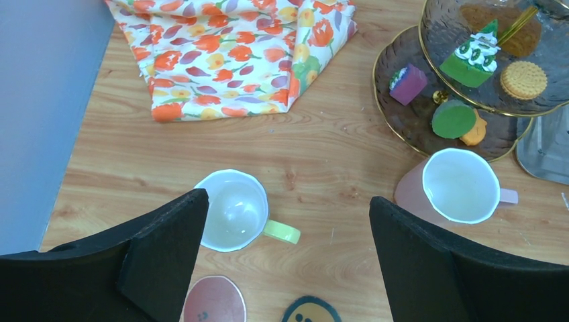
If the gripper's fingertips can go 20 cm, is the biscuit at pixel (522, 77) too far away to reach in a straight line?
Yes

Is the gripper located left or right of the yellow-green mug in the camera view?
right

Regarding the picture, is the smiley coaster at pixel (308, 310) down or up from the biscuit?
down

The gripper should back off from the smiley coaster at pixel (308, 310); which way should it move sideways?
left

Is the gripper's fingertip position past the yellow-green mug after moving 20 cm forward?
Yes

